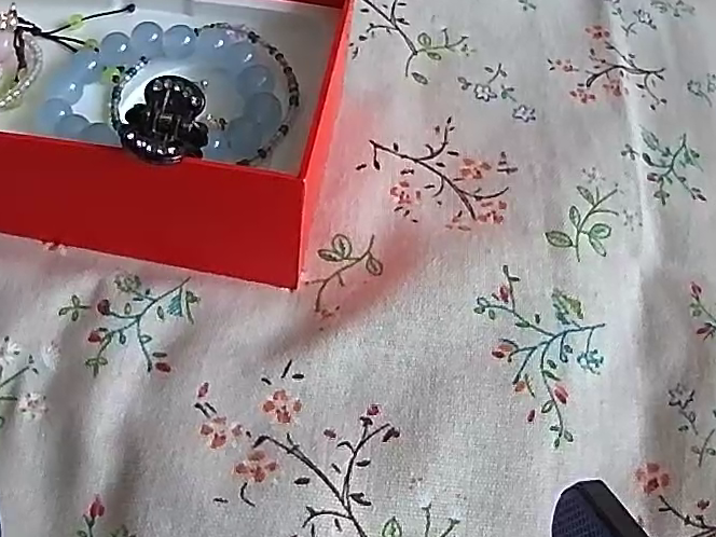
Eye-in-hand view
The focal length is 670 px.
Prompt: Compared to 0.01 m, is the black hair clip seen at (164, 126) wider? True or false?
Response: true

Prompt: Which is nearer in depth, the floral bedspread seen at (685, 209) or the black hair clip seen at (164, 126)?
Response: the black hair clip

